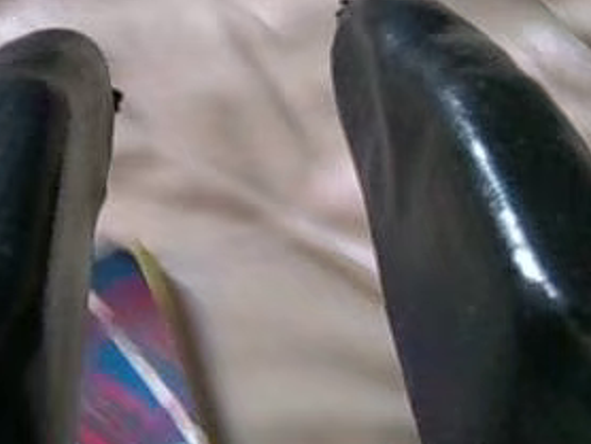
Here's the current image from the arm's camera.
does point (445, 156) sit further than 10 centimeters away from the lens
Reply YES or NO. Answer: NO
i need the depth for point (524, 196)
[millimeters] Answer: 63 millimeters or so.
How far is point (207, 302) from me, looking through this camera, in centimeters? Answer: Its depth is about 27.1 centimeters.
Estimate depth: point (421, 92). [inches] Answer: 2.9 inches, roughly.
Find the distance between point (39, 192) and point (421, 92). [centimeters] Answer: ~3.4 centimeters
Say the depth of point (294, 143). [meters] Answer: It's roughly 0.290 meters from the lens.
